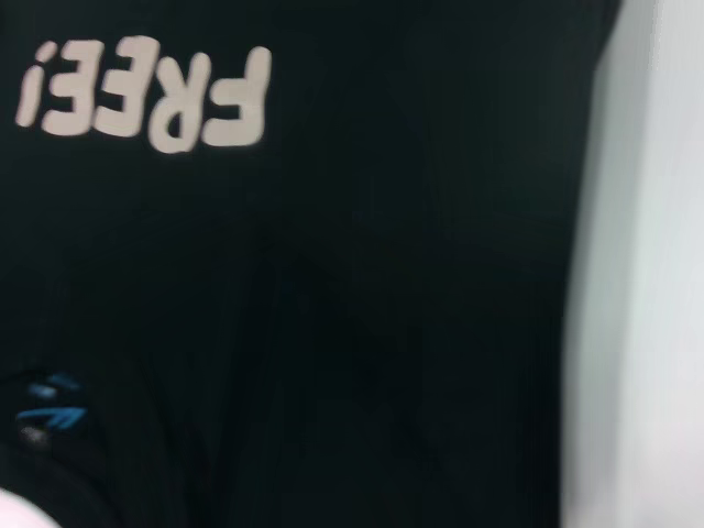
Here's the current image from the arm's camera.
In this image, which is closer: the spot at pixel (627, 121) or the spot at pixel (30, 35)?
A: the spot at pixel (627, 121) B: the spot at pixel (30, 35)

A: the spot at pixel (627, 121)

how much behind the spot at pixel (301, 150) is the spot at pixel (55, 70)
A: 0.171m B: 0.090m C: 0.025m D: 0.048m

B: 0.090m

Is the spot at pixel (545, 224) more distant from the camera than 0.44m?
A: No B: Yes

A: No

